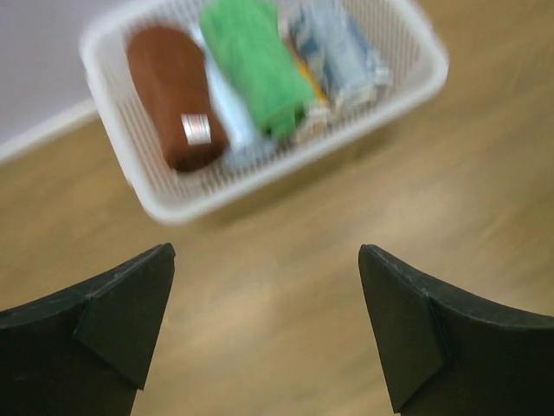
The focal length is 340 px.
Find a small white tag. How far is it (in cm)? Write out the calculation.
Position in the image: (195, 125)
Opposite edges: (184, 130), (209, 127)
Size in pixels = √((209 − 184)² + (130 − 127)²) = 25 px
True size ≈ 2.5 cm
Distance from the camera = focal length × true size / size in pixels = 340 × 2.5 / 25 = 34.0 cm
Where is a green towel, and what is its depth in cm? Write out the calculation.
Position in the image: (248, 51)
Opposite edges: (228, 79), (288, 51)
Size in pixels = √((288 − 228)² + (79 − 51)²) = 66 px
True size ≈ 7.1 cm
Distance from the camera = focal length × true size / size in pixels = 340 × 7.1 / 66 = 36.6 cm
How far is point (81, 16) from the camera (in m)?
0.371
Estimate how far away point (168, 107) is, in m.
0.349
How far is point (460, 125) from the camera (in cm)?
44.1
